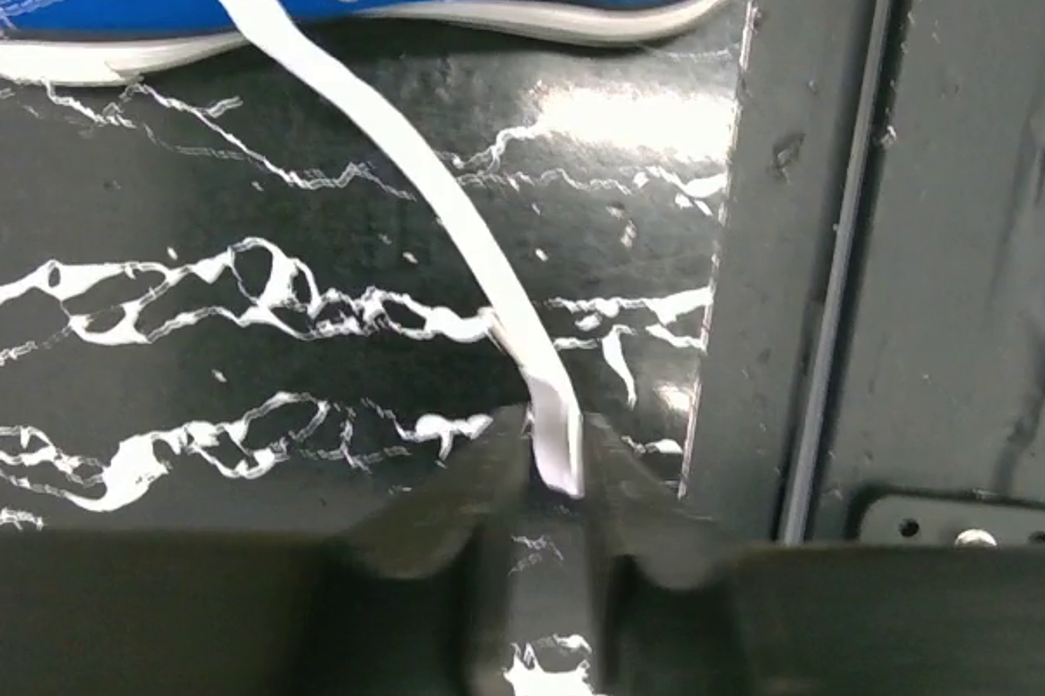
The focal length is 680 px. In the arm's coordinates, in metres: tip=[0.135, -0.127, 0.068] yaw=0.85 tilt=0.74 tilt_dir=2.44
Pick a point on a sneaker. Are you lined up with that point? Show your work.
Sneaker: pixel (110, 0)
Going straight down, the gripper lands at: (554, 387)
Error right in the image ~ -0.105 m
Error up in the image ~ 0.095 m
Image right, in the arm's axes = (cos(yaw), sin(yaw)) = (cos(0.85), sin(0.85)) = (0.660, 0.751)
Image up, in the arm's axes = (-sin(yaw), cos(yaw)) = (-0.751, 0.660)
Move = error right * image right + error up * image up = -0.105 * (0.660, 0.751) + 0.095 * (-0.751, 0.660) = (-0.141, -0.016) m
Target = tip + move = (0.135, -0.127) + (-0.141, -0.016) = (-0.006, -0.143) m
Distance to move = sqrt((-0.141)**2 + (-0.016)**2) = 0.142 m
Lined up (within 0.02 m)? 0.142 >= 0.02, so no
